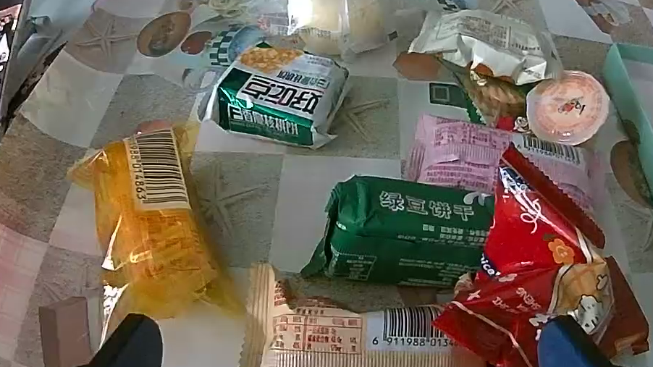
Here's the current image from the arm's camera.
Loading items starting from the right side of the image, is the jelly cup loaded after or before the green-white pack at x=278, y=100? Answer: before
If I poke the pink pack at x=466, y=150 on its right side, will it slide toward the centre of the photo? Answer: yes
If one sentence says the jelly cup is not left of centre and another says the jelly cup is not right of centre, which sentence is wrong, the first or the second? Answer: the second
Suppose the green-white pack at x=278, y=100 stays put and the pink pack at x=466, y=150 gets nudged toward it. Seen from the camera, does the pink pack at x=466, y=150 slide right or left? Answer: left
Which half of the photo could you skip when looking for the part of the red bag at x=538, y=281, left or right? Answer: left
Which side of the image has the yellow pack at x=155, y=216 in it, left or right? Answer: left
